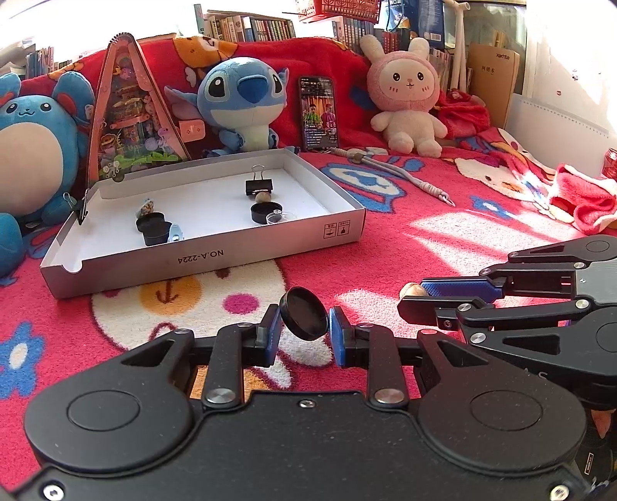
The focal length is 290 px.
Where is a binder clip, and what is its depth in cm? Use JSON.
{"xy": [259, 186], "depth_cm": 34.0}
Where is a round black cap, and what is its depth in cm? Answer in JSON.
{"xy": [304, 318], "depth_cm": 15.3}
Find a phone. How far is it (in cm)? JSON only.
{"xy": [318, 113], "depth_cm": 53.9}
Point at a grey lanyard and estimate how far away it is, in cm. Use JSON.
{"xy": [401, 175], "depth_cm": 43.2}
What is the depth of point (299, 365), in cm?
16.0
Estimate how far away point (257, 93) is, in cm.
37.8
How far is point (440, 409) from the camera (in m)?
0.05
